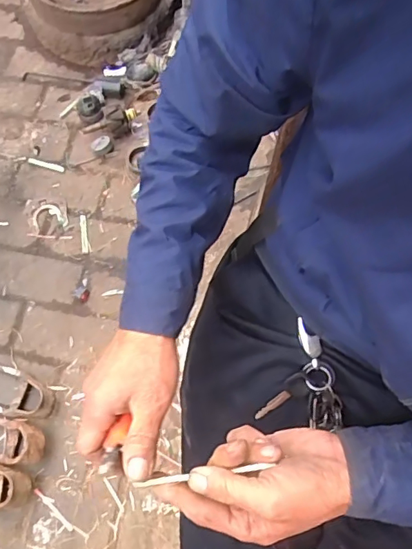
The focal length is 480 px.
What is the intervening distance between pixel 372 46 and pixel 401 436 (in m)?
0.281

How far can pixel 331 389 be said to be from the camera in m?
0.494

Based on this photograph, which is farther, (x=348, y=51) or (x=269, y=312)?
(x=269, y=312)

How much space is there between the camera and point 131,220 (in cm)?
122.1

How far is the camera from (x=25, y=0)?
139.1 cm

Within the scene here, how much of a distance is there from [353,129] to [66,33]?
1307mm

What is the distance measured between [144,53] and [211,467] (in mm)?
1255

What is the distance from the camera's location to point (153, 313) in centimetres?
39.5

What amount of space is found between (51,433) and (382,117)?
1.000 meters

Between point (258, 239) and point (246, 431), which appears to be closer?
point (246, 431)

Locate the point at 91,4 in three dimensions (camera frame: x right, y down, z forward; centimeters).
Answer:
(-31.2, -71.6, 130.1)

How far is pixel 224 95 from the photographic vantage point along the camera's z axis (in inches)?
13.67

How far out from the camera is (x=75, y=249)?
1.191 m

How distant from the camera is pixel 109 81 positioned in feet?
4.453

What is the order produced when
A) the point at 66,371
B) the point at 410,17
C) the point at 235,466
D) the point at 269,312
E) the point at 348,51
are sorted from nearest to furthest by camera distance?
the point at 410,17
the point at 348,51
the point at 235,466
the point at 269,312
the point at 66,371

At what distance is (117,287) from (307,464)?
2.791 feet

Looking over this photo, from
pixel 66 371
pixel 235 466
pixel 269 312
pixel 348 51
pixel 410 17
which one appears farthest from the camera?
pixel 66 371

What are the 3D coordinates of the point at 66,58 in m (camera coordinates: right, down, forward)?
(-0.406, -0.619, 1.391)

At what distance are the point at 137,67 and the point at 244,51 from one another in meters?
1.131

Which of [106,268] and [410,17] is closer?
[410,17]

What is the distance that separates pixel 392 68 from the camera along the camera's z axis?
8.73 inches

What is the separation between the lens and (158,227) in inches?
16.05

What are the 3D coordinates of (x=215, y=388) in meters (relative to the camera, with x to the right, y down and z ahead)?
(0.008, 0.126, 0.525)
